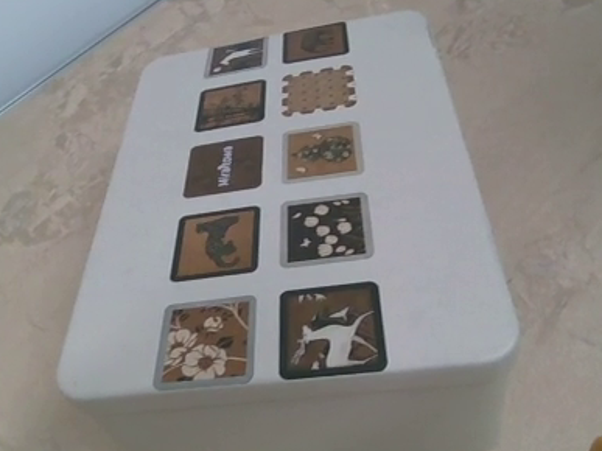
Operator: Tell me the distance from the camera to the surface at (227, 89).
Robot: Roughly 350mm.
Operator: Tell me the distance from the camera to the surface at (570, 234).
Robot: Roughly 342mm.
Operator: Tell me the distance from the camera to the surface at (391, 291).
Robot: Roughly 235mm.
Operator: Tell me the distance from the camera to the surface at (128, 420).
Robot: Roughly 241mm.
